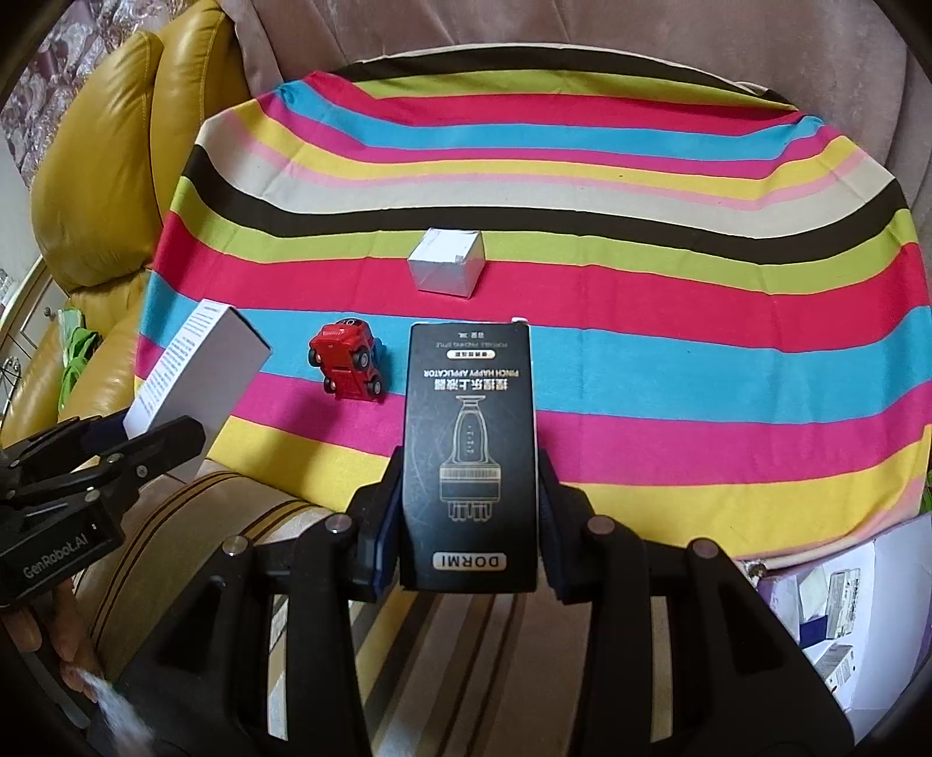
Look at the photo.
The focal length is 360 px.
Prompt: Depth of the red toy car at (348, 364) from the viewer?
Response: It's 200 mm away.

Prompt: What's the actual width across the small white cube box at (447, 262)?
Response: My estimate is 56 mm.

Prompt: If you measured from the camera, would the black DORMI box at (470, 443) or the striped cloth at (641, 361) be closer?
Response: The black DORMI box is closer to the camera.

